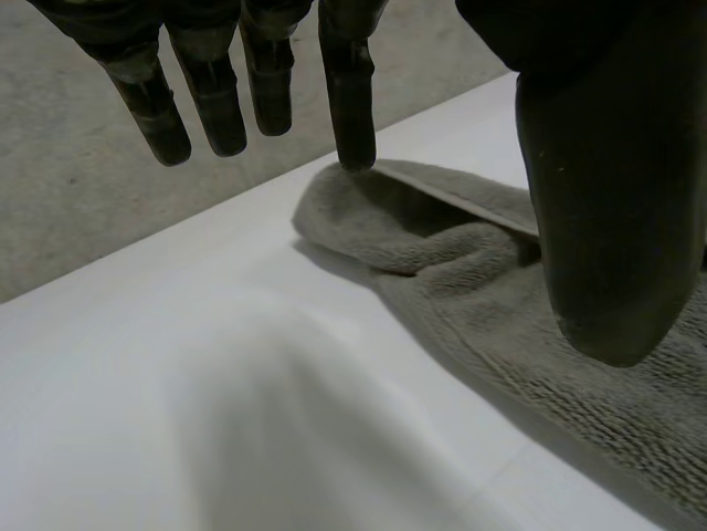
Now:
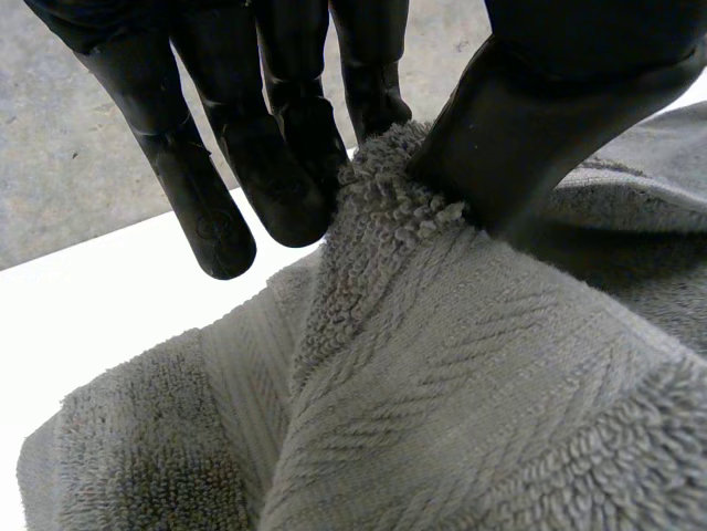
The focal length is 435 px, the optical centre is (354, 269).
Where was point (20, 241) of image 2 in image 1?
[28, 269]
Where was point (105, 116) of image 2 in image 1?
[98, 140]
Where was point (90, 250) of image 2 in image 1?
[97, 275]
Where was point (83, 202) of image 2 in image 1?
[85, 226]
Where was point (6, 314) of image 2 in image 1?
[29, 351]
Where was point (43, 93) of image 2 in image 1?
[36, 123]
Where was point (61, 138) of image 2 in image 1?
[57, 166]
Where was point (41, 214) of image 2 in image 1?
[46, 241]
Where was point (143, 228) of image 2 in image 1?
[146, 248]
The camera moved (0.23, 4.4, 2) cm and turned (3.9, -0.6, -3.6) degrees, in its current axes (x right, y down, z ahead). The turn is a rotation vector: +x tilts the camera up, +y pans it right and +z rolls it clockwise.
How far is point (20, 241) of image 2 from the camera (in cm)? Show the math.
In image 1: (28, 269)
Lens distortion: small
Without the rotation = (28, 269) rotated by (-3.9, 0.6, 3.6) degrees = (35, 278)
Disparity in y = 278 - 241 = 37 px
Pixels from centre = 278 - 269 = 9 px
Depth = (focal length × move down - pixels from centre × move ahead) / disparity = (435 × 4.4 - 9 × 2) / 37 = (1914 - 18) / 37 = 1896 / 37 = 51.2 cm
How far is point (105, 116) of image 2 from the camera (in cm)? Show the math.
In image 1: (98, 140)
Lens distortion: small
Without the rotation = (98, 140) rotated by (-3.9, 0.6, 3.6) degrees = (116, 157)
Disparity in y = 157 - 116 = 41 px
Pixels from centre = 157 - 269 = -112 px
Depth = (focal length × move down - pixels from centre × move ahead) / disparity = (435 × 4.4 - (-112) × 2) / 41 = (1914 - (-224)) / 41 = 2138 / 41 = 52.1 cm
